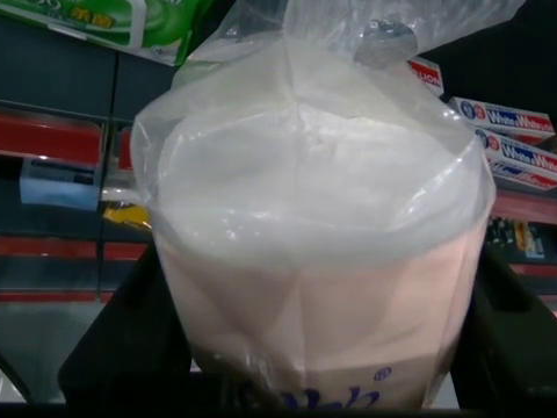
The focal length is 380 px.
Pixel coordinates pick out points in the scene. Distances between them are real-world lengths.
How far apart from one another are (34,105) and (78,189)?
1.240 feet

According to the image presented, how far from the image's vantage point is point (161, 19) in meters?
0.307

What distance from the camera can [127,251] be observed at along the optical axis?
711mm

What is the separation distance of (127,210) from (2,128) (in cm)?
39.9

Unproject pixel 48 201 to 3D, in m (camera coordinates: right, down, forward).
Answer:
(-0.396, -0.012, 0.651)

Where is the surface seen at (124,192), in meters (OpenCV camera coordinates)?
(-0.277, -0.029, 0.683)

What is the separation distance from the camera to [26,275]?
908 millimetres

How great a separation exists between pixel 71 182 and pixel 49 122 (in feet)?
1.218

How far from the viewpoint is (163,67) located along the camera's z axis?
0.369m

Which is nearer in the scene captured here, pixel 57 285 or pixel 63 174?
pixel 63 174

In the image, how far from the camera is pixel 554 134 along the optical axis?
569 mm

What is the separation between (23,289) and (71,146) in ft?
2.445

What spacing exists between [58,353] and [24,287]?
0.194 meters

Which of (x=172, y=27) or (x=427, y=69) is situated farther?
(x=427, y=69)

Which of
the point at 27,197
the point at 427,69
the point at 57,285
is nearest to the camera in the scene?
the point at 427,69

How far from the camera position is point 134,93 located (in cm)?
35.0

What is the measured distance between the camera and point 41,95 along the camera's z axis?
316mm

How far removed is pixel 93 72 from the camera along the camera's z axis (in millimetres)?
340

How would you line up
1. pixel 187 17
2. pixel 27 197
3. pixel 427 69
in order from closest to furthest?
1. pixel 187 17
2. pixel 427 69
3. pixel 27 197

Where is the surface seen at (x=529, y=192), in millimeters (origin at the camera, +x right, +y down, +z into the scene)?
(369, -24, 556)

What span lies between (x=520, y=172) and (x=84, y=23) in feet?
1.789

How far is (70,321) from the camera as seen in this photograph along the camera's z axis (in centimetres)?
98.2

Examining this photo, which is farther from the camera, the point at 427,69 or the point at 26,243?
the point at 26,243
